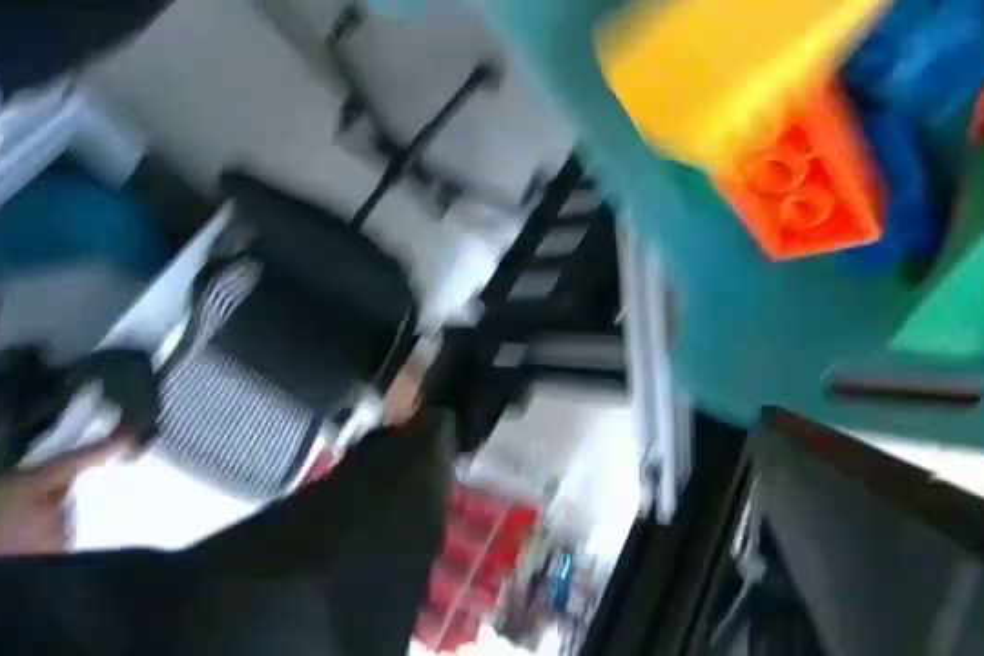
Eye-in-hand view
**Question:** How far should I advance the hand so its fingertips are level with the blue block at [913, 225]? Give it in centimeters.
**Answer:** It's 7.9 cm.

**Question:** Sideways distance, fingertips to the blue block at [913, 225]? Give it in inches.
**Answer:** Something like 3.8 in right.

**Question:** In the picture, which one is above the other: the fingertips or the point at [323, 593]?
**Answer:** In the picture, the fingertips are above the point at [323, 593].

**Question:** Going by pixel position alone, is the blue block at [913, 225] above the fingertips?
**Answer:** Yes.

